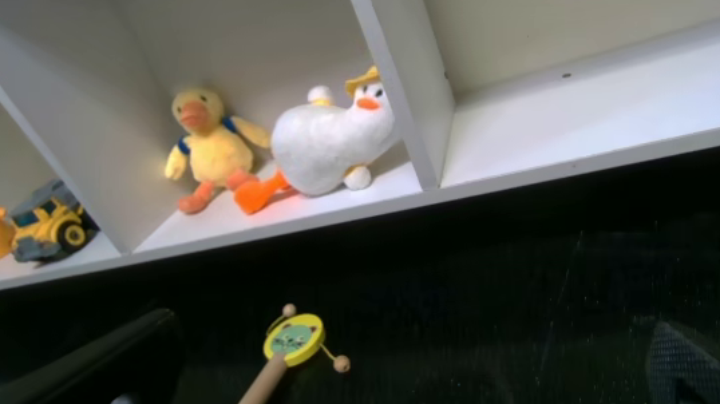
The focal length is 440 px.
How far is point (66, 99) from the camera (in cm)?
39.8
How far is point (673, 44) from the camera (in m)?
0.401
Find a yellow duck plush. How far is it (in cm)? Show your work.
Location: (216, 150)
Edges: (173, 148), (252, 157)
Apparent span = sqrt((252 - 173)**2 + (157 - 148)**2) = 80 px
Physical span ~ 8.7 cm
Distance = focal length * physical span / apparent span = 440 * 8.7 / 80 = 47.8 cm
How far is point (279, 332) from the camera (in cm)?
36.9
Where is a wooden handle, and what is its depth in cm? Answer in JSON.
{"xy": [261, 389], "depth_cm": 31.4}
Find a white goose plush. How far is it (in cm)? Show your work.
Location: (329, 138)
Edges: (297, 107), (326, 192)
Apparent span = sqrt((326 - 297)**2 + (192 - 107)**2) = 90 px
Physical span ~ 7.4 cm
Distance = focal length * physical span / apparent span = 440 * 7.4 / 90 = 36.2 cm
